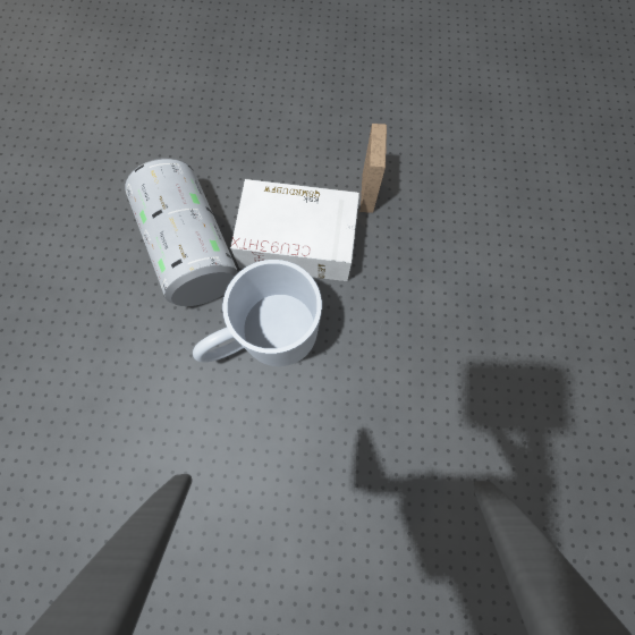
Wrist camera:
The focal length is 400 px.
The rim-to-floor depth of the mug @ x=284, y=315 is 67 mm.
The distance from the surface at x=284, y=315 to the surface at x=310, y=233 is 80 mm.
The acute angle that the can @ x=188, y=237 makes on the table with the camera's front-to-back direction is 27°.
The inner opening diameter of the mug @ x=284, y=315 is 69 mm.
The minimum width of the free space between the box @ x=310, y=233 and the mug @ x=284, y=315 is 19 mm.
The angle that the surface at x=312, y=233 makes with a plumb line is 90°.
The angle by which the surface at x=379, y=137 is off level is 1°.
